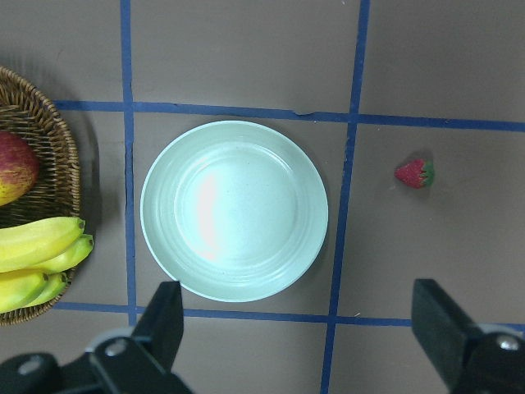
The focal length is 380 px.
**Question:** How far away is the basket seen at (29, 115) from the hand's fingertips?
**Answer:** I estimate 37.4 cm.

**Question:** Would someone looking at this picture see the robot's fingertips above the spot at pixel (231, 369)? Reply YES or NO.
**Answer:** YES.

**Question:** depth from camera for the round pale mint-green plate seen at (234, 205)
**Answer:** Estimated at 42.2 cm.

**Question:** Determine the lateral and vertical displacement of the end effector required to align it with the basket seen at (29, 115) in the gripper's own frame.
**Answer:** The sideways and vertical offset from the gripper's axis to the basket seen at (29, 115) is 26.6 cm to the left and 7.1 cm up.

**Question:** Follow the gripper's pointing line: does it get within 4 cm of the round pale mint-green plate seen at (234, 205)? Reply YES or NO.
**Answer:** NO.

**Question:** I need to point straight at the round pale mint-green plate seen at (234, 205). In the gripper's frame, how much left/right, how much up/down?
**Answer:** Shift 5.6 cm to the left and 2.6 cm down.

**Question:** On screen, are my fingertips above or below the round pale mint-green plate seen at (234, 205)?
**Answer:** In the picture, the fingertips are below the round pale mint-green plate seen at (234, 205).

